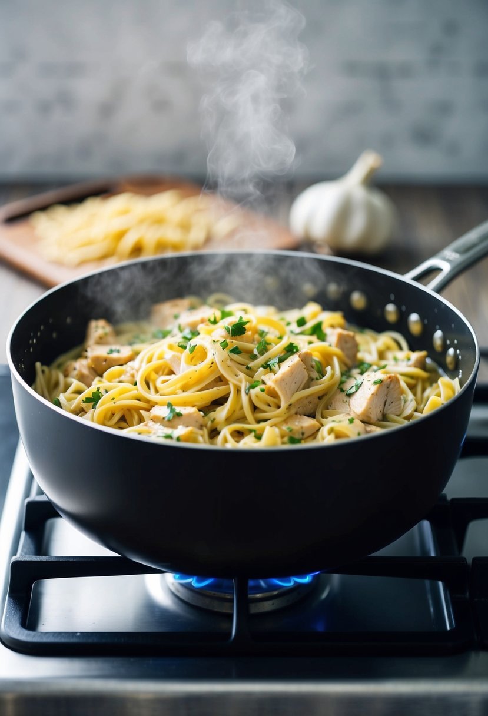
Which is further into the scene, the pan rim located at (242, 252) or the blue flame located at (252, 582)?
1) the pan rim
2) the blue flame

1)

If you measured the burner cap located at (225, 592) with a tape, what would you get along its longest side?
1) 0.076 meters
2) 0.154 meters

1)

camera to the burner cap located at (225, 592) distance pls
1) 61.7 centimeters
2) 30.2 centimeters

1)

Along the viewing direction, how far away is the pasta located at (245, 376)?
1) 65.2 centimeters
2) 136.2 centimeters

1)

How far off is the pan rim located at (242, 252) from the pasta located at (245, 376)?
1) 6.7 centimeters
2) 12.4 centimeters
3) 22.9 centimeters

2)

